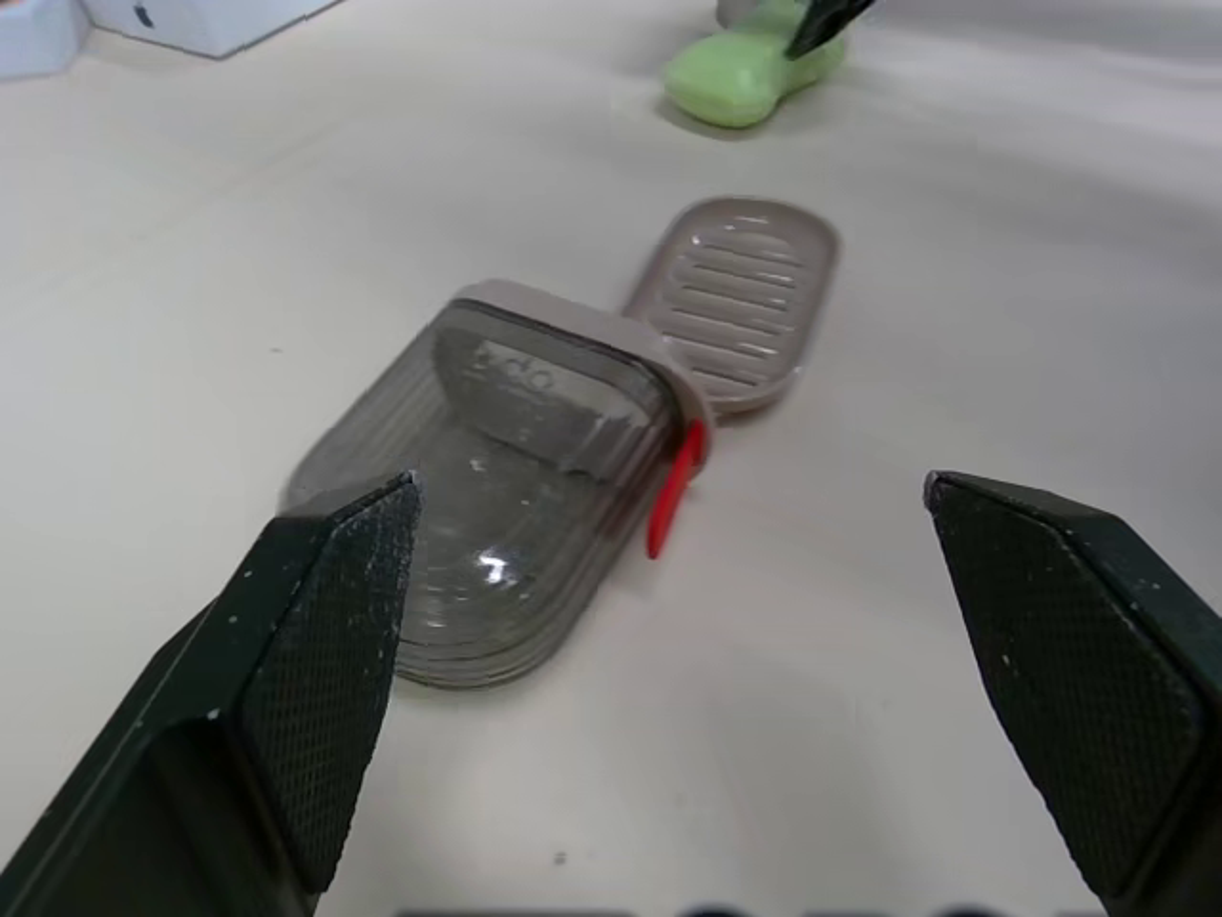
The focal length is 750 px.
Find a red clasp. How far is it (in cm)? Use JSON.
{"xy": [671, 509], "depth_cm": 17.3}
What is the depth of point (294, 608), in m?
0.065
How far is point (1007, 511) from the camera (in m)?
0.084
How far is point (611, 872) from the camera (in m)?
0.129
